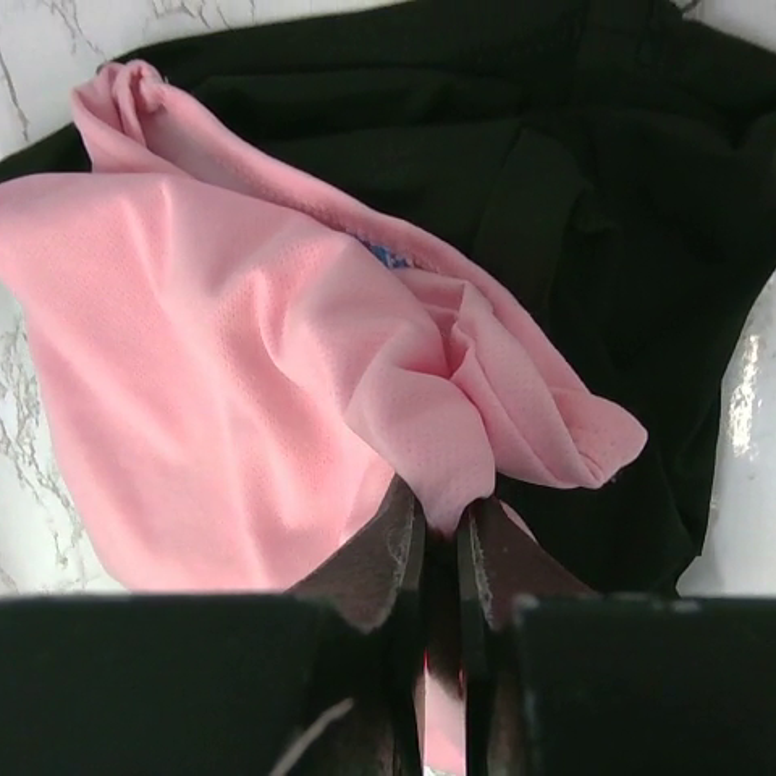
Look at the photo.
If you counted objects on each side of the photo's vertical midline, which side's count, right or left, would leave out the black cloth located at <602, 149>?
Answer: left
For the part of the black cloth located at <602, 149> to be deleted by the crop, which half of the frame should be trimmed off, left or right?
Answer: right
